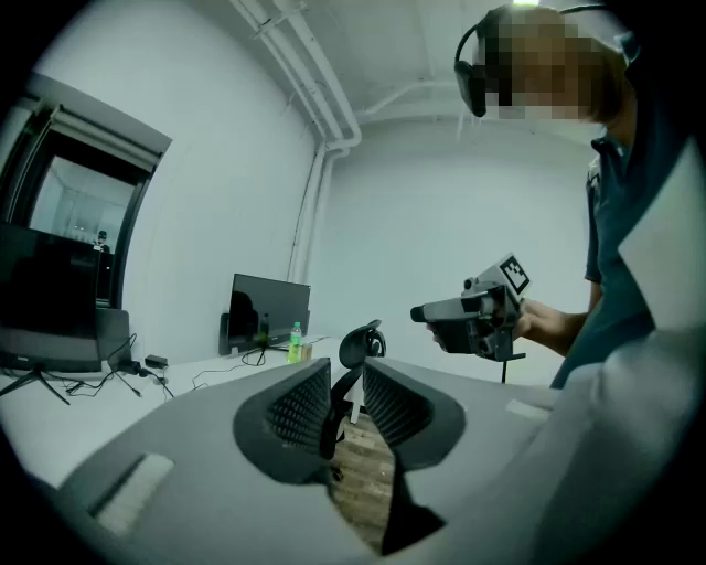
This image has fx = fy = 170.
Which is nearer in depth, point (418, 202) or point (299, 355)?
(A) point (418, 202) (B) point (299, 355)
(B) point (299, 355)
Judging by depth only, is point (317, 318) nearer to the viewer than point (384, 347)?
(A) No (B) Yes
(A) No
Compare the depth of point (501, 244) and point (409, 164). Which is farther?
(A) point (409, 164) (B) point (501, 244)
(A) point (409, 164)
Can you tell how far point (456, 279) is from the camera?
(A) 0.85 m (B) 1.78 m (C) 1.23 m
(C) 1.23 m
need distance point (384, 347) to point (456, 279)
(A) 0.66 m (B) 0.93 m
(B) 0.93 m
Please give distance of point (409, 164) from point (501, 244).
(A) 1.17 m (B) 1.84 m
(A) 1.17 m
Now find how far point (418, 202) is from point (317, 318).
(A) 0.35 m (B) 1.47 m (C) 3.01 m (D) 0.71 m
(B) 1.47 m
